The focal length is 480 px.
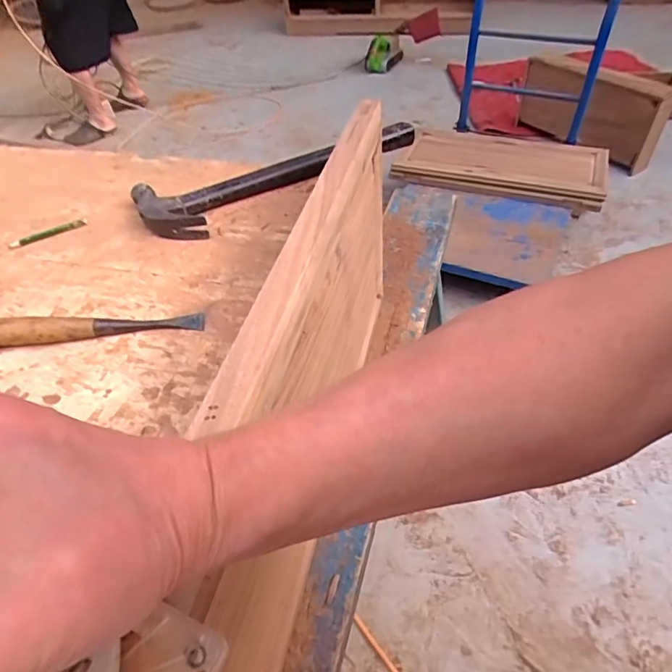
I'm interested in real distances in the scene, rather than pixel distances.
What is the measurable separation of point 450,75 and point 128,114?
5.208 feet

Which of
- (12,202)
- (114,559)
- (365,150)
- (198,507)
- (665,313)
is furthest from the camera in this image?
(12,202)

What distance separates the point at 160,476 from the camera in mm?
151

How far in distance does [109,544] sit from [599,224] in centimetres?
196.2

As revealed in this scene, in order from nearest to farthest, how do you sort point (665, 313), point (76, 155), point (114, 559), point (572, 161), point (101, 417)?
point (114, 559) → point (665, 313) → point (101, 417) → point (76, 155) → point (572, 161)

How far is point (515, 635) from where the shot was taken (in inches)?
36.00

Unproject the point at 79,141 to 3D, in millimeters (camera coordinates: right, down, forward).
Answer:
(-1208, -915, 2267)

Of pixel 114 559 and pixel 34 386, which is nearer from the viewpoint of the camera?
pixel 114 559

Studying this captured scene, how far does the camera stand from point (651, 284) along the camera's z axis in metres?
0.202

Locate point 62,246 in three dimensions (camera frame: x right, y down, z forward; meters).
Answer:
(-0.334, -0.109, 0.588)

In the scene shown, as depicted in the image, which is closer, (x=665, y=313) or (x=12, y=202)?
(x=665, y=313)

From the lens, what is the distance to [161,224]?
1.893ft

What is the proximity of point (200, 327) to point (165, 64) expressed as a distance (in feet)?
8.410

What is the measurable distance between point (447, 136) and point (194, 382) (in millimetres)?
1636

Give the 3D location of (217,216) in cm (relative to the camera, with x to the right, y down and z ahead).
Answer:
(-15.2, -15.2, 61.6)

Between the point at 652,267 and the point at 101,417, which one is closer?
the point at 652,267

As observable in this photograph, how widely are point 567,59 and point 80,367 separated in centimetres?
225.4

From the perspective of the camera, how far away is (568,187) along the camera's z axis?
160.0cm

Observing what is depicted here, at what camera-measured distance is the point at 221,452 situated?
168 millimetres

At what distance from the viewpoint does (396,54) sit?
2.566 meters

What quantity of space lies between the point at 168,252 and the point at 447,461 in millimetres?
480

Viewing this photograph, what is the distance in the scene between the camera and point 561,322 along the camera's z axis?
19.8 centimetres

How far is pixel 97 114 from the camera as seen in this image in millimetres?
2326
